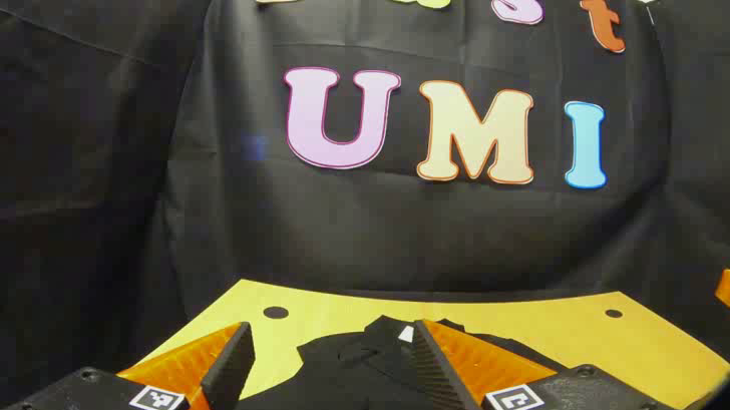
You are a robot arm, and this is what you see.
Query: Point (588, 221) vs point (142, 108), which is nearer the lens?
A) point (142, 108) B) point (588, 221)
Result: A
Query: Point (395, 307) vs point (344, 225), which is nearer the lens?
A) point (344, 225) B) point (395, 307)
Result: B
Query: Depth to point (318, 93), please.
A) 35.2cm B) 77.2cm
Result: B
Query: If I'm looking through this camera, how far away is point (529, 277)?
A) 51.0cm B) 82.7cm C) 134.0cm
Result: B
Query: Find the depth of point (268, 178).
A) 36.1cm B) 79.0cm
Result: B
